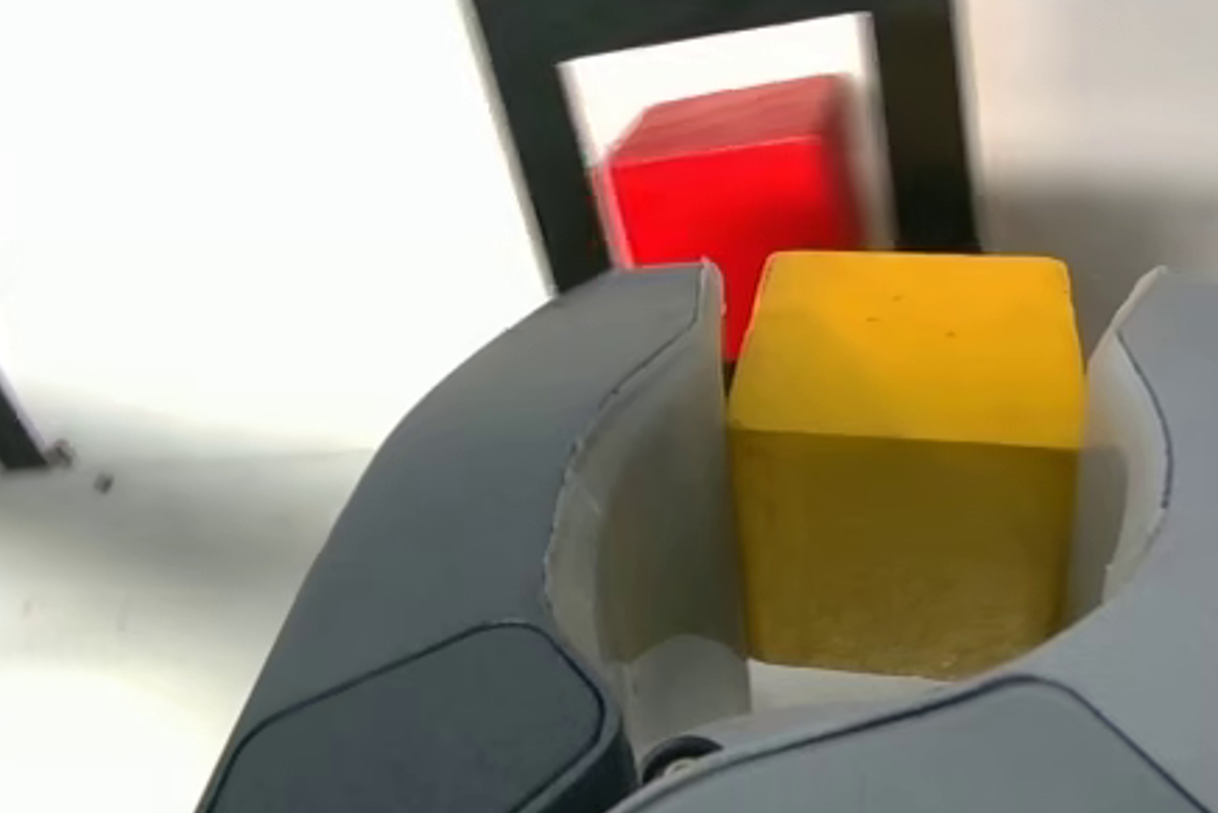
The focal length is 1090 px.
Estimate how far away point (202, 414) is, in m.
0.29
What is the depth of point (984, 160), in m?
0.22
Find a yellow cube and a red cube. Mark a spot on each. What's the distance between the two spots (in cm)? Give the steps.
Yellow cube: at (884, 437), depth: about 11.7 cm
Red cube: at (727, 177), depth: about 18.6 cm
Offset in the image plane: about 4.4 cm
Depth offset = 18.6 - 11.7 = 6.9 cm
Total distance = sqrt(offset in the image plane^2 + depth offset^2) = sqrt(4.4^2 + 6.9^2) = 8.2 cm
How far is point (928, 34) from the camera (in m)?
0.21
